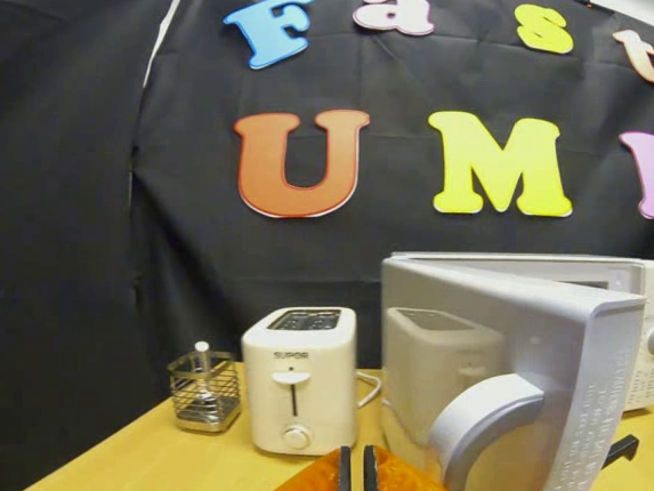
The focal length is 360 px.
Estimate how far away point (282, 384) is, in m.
0.348
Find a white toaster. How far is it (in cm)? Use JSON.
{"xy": [301, 338], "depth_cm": 35.4}
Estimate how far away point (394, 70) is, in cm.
73.4
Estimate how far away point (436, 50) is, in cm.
72.6
